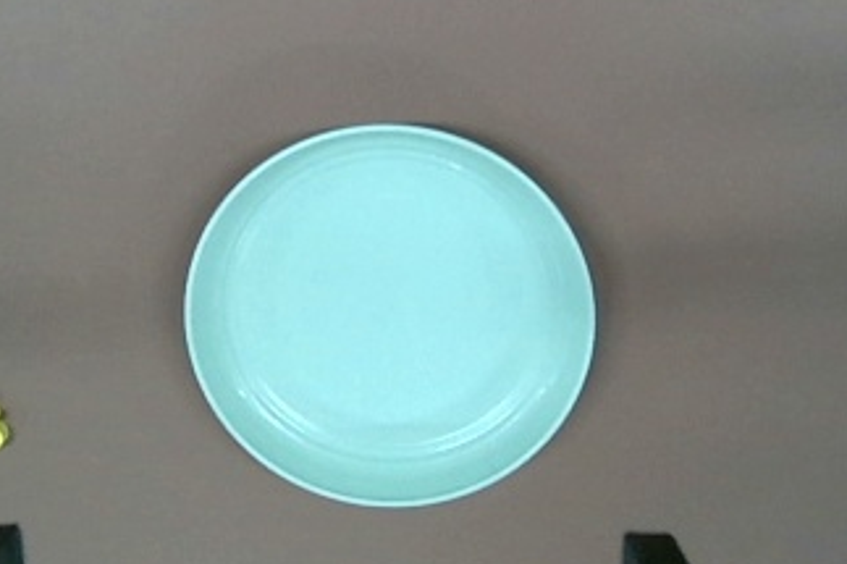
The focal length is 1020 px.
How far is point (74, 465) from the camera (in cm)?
55.1
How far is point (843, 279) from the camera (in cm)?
50.3
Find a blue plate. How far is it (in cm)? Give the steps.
Location: (389, 310)
Opposite edges: (187, 316), (593, 316)
Size in pixels = 593 − 187 = 406 px
True size ≈ 20.0 cm
Depth = focal length × true size / size in pixels = 1020 × 20.0 / 406 = 50.2 cm
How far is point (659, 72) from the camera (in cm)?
48.0
